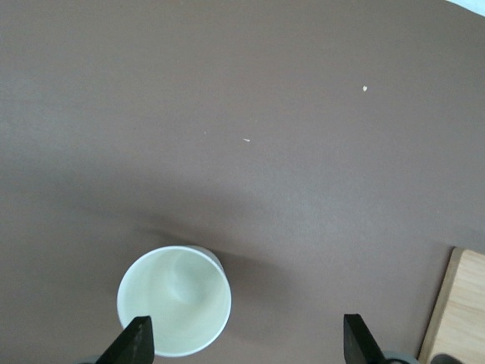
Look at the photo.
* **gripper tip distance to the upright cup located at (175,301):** 15 cm.
